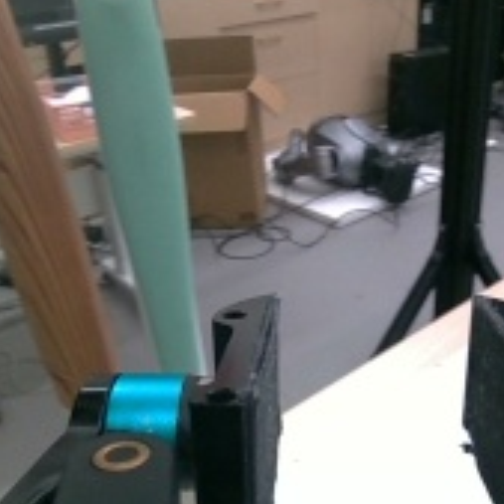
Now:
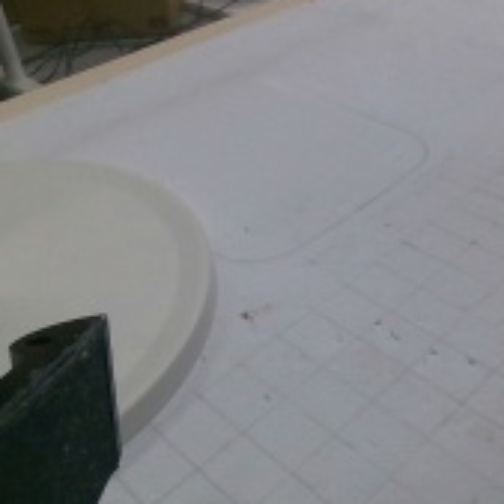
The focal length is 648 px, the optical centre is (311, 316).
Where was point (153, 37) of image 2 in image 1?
[242, 229]
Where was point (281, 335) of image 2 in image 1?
out of view
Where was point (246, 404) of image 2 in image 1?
out of view
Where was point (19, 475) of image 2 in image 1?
on the gripper
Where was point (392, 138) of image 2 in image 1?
out of view
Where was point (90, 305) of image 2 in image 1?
out of view
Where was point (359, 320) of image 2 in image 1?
out of view
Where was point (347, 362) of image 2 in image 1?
out of view
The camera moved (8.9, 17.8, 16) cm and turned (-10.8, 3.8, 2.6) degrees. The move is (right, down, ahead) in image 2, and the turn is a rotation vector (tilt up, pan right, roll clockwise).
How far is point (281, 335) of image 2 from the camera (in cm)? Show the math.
In image 1: out of view, so can't triangulate
Depth ≈ 24.7 cm
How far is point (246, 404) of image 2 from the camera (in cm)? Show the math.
In image 1: out of view, so can't triangulate
Depth ≈ 22.3 cm
